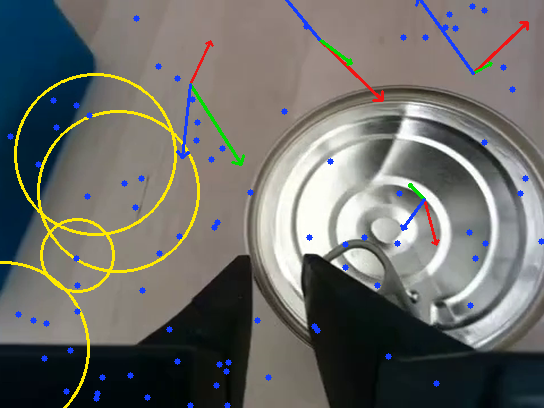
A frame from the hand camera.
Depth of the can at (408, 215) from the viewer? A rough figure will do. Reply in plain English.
The can at (408, 215) sits 134 mm from the camera.
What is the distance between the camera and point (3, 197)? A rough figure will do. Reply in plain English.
Point (3, 197) appears at a camera distance of 175 mm.
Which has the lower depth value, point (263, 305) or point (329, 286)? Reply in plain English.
The nearer to the camera, of point (263, 305) and point (329, 286), is point (329, 286).
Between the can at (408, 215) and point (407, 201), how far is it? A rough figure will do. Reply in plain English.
The 3D distance between point (407, 201) and the can at (408, 215) comes to 5 mm.
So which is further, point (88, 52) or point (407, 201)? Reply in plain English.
Looking at point (88, 52) and point (407, 201), the one further back is point (88, 52).
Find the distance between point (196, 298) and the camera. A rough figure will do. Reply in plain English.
By my estimate, point (196, 298) is 75 mm from the camera.
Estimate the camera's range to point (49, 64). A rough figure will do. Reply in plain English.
Point (49, 64) is at a depth of 184 mm.
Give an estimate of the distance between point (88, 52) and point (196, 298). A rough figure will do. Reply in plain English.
Measured point to point, point (88, 52) and point (196, 298) are 194 mm apart.
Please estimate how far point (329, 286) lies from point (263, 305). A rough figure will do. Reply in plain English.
The distance separating point (329, 286) and point (263, 305) is roughly 72 mm.
